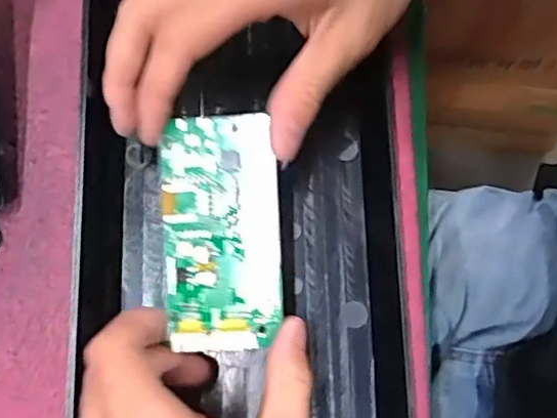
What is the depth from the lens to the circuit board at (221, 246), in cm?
25.5
